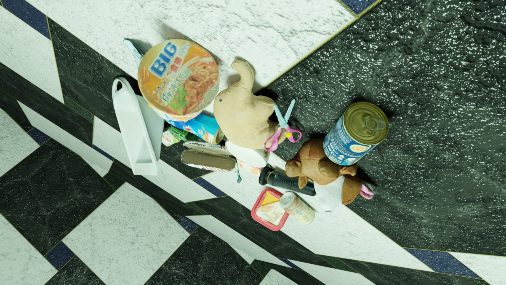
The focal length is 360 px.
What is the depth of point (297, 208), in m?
1.114
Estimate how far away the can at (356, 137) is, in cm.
62.2
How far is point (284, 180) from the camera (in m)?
0.979
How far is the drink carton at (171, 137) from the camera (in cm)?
116.1
